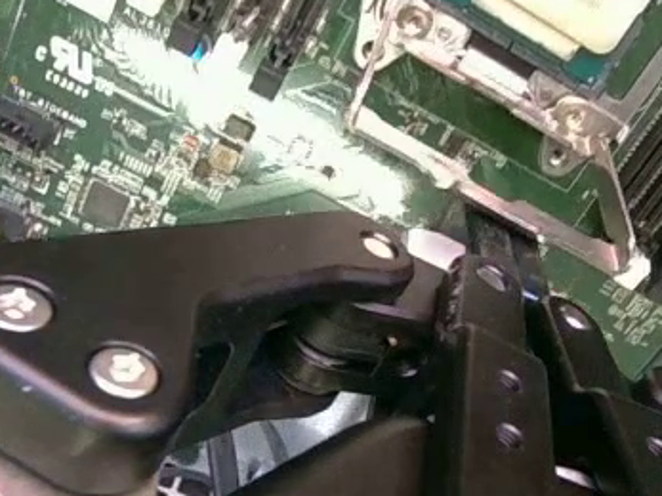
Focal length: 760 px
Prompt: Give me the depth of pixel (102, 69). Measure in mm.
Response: 205 millimeters

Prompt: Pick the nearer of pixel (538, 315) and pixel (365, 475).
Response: pixel (365, 475)

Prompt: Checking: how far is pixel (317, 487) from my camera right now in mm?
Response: 73 millimeters

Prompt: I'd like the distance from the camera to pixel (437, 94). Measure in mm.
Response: 196 millimeters

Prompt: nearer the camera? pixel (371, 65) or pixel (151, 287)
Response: pixel (151, 287)

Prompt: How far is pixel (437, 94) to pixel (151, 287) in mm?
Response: 129 millimeters

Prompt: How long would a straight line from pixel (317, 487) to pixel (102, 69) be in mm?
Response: 159 millimeters

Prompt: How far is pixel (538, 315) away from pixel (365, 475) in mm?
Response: 64 millimeters

